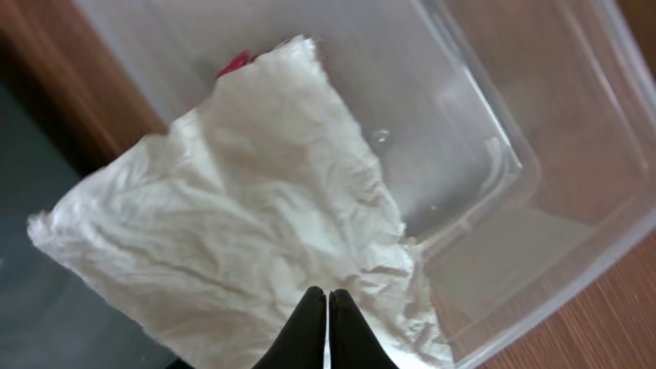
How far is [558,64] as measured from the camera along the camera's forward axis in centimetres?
26.6

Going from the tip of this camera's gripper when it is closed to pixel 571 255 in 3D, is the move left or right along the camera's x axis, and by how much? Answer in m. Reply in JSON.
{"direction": "right", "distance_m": 0.122}

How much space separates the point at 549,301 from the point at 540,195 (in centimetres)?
12.2

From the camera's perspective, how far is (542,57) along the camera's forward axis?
0.26 meters

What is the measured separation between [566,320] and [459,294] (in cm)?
16.7

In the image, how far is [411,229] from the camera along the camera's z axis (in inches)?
9.89

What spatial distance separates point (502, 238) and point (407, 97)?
116 millimetres

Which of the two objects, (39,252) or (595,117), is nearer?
(39,252)

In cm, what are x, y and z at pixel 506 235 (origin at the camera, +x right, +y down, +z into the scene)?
(11.3, 3.2, 21.2)

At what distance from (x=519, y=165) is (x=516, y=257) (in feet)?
0.31

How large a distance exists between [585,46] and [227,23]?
28.2 cm

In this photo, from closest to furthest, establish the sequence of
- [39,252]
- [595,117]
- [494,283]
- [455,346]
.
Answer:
1. [455,346]
2. [494,283]
3. [39,252]
4. [595,117]

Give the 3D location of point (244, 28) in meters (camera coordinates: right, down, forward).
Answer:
(-0.058, -0.107, 0.225)

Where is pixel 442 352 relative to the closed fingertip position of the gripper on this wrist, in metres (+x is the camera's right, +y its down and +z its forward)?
(0.054, 0.045, 0.061)

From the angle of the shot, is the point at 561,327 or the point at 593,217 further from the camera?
the point at 561,327

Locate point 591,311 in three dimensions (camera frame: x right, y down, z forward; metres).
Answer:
(0.227, 0.109, 0.285)

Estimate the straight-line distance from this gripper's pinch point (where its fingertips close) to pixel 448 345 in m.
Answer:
0.10

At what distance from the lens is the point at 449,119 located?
0.25 metres

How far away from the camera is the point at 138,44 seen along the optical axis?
215 millimetres

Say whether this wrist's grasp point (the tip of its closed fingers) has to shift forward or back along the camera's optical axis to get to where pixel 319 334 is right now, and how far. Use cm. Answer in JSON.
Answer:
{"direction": "back", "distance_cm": 2.6}

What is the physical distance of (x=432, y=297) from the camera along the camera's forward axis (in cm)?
20.0

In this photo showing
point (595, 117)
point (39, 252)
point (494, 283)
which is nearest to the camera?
point (494, 283)

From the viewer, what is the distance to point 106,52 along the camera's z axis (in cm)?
21.3

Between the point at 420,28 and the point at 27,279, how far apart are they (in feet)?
1.04

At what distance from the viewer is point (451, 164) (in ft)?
0.83

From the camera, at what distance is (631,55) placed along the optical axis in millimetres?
274

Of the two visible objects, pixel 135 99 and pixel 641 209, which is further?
pixel 135 99
